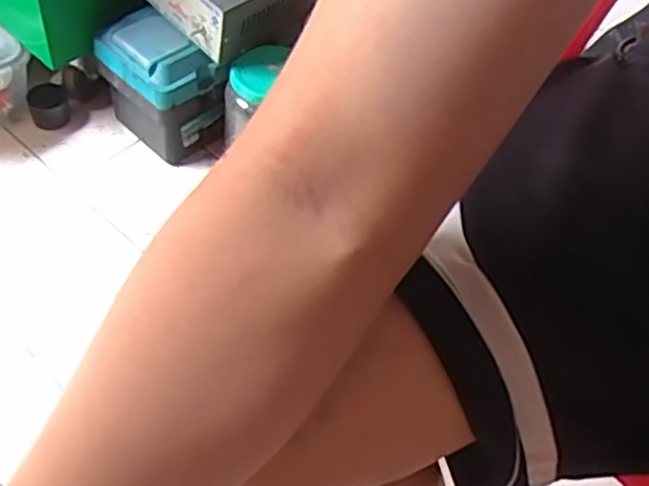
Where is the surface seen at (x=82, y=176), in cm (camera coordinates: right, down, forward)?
(-34.8, -9.6, 95.3)

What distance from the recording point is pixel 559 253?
332mm

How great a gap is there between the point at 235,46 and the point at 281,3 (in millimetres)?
81

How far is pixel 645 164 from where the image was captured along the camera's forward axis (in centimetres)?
35.3

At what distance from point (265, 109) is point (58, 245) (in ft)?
2.403

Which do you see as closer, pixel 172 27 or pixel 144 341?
pixel 144 341

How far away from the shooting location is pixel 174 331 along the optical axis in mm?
240

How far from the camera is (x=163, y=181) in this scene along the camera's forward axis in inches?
38.60

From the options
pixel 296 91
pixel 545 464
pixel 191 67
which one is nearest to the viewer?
pixel 296 91

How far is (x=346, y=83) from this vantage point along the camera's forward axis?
0.712 feet

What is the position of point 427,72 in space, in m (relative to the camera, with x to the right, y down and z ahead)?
(0.030, -0.051, 0.207)

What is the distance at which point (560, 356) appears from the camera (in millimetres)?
354

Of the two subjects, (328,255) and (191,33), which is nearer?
(328,255)

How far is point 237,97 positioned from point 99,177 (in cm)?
23.5

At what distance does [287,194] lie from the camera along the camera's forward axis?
24.2 centimetres

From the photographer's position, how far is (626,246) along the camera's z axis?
33.4 cm

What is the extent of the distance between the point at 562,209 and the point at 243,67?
64.1cm

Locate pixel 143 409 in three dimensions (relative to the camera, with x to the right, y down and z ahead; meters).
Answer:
(-0.065, 0.059, 0.240)

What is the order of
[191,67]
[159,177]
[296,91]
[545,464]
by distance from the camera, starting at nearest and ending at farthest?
[296,91] → [545,464] → [191,67] → [159,177]

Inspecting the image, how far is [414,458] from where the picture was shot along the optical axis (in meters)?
0.340

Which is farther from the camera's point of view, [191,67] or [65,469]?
[191,67]

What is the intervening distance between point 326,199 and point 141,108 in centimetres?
75.8

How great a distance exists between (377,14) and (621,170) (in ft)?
0.629
